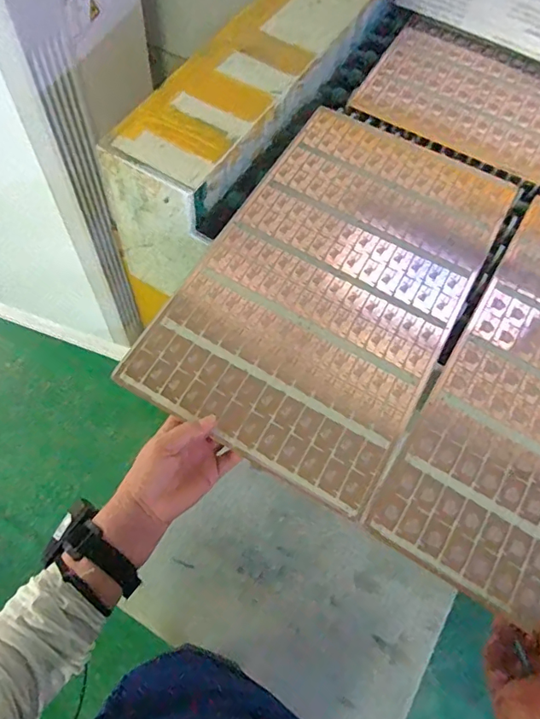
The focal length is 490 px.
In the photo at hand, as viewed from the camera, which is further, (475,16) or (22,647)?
(475,16)

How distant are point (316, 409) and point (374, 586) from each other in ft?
1.811

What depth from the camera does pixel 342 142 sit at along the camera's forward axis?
71.7 cm

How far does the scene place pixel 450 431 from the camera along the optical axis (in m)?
0.547

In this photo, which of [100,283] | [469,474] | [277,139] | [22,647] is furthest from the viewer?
[100,283]

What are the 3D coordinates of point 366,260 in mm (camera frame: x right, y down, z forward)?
(119, -122, 629)

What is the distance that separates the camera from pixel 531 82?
81.3 cm

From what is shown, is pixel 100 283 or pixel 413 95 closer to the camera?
pixel 413 95

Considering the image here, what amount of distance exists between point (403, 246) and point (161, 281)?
366 millimetres

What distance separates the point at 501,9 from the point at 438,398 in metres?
0.644

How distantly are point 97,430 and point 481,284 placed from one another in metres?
1.240

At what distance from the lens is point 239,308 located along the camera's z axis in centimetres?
58.0

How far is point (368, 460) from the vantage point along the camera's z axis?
51.5 centimetres

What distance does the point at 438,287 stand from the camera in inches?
24.39

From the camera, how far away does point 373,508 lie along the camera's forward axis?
50.3 centimetres

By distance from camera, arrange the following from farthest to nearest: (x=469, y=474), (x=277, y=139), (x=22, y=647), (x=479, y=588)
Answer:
(x=277, y=139) → (x=469, y=474) → (x=479, y=588) → (x=22, y=647)

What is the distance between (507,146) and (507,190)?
0.096 metres

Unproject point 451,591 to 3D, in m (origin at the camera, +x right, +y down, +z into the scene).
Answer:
(0.335, 0.431, 0.925)

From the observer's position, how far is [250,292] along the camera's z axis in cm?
59.2

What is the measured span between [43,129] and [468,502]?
35.37 inches

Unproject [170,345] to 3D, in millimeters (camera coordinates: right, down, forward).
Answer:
(-115, -16, 555)

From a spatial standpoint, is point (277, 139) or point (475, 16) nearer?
point (277, 139)

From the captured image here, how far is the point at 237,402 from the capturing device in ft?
1.738
